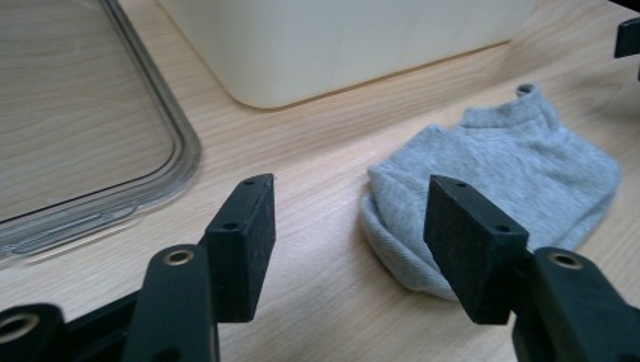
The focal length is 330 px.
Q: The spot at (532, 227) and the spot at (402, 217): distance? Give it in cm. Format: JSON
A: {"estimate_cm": 5.9}
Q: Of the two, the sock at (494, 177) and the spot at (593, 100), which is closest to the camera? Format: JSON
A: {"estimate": "sock at (494, 177)"}
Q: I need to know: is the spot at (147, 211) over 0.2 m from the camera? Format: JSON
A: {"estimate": false}
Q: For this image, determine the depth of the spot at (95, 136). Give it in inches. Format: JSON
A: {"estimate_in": 6.3}
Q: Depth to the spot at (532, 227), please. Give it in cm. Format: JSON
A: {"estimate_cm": 13.5}
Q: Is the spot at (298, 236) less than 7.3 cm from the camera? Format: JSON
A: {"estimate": false}
